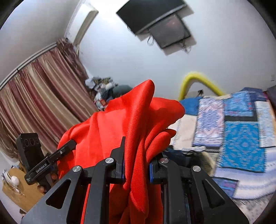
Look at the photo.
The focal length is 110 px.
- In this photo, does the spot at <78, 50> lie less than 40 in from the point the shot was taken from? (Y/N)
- N
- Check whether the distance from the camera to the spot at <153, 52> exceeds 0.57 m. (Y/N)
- Y
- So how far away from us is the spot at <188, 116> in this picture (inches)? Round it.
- 21 in.
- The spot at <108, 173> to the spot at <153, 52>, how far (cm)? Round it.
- ~132 cm
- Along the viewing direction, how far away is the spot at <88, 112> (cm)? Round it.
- Approximately 160 cm.
